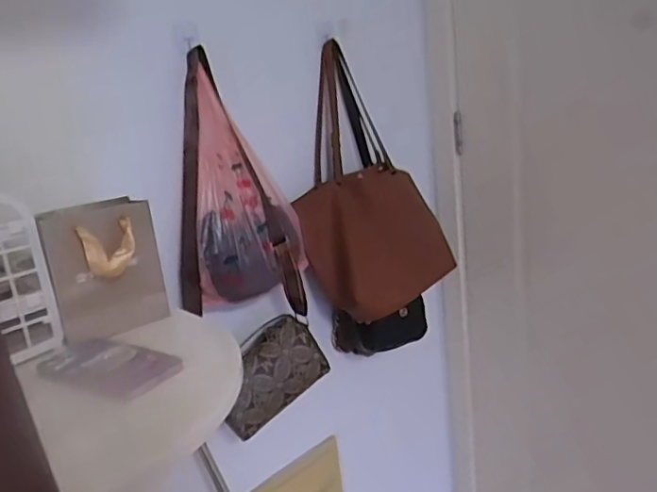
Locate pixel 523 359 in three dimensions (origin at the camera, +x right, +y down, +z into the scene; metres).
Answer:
(0.532, 0.311, 1.531)

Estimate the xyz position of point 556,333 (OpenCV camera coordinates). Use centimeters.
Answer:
(58.2, 22.3, 143.1)

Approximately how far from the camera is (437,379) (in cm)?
173.3

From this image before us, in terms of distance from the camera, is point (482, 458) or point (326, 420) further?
point (326, 420)

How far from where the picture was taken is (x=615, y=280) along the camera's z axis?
4.021 ft

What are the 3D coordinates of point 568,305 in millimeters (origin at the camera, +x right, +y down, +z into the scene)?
(589, 147, 1374)

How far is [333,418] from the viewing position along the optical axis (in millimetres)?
1845

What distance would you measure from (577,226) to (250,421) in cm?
83.7

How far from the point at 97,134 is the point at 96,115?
3.6 cm

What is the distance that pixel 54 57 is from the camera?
1048 millimetres

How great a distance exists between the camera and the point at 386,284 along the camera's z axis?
1224 mm

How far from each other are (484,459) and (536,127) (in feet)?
3.242

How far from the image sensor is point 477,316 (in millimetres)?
1602

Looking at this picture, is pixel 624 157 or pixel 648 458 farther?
pixel 648 458

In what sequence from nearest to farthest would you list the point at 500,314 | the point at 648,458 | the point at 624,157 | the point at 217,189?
the point at 217,189 → the point at 624,157 → the point at 648,458 → the point at 500,314

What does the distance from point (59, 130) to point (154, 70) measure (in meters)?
0.213

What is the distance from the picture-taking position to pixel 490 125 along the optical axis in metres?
1.445

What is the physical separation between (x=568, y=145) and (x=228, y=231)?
82.9cm

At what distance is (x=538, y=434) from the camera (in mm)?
1543

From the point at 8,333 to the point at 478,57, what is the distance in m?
1.259

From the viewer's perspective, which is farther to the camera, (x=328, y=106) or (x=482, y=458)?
(x=482, y=458)

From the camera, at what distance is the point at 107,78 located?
42.64 inches

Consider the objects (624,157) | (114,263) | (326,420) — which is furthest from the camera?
(326,420)
